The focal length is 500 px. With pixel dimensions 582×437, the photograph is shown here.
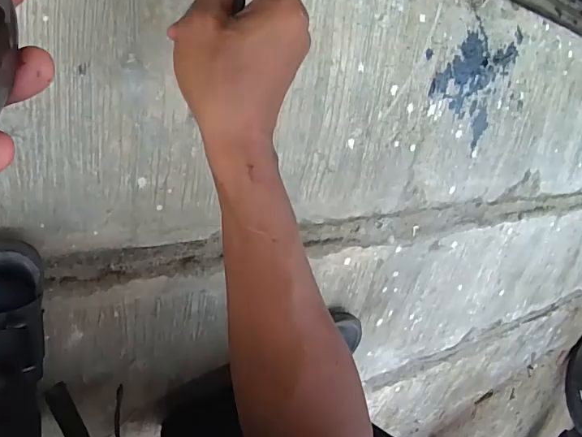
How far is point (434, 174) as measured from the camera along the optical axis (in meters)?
0.62

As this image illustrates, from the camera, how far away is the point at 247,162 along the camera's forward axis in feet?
0.87

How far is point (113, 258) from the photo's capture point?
443 mm

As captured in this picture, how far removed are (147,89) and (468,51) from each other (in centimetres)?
38.1

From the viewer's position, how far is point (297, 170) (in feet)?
1.63

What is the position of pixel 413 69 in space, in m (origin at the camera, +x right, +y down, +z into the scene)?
(0.139, -0.157, 0.512)

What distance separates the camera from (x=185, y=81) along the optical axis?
10.29 inches

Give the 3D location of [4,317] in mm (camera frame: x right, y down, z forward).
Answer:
(-229, 79, 350)

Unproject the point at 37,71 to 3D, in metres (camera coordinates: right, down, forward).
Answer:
(-0.071, -0.045, 0.128)

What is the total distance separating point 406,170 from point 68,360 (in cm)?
43.8

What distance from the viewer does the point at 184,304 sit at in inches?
20.04

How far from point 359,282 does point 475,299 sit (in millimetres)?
347

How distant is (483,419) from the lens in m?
1.27

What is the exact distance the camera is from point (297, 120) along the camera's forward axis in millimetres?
467

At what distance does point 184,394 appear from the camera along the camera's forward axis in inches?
22.30
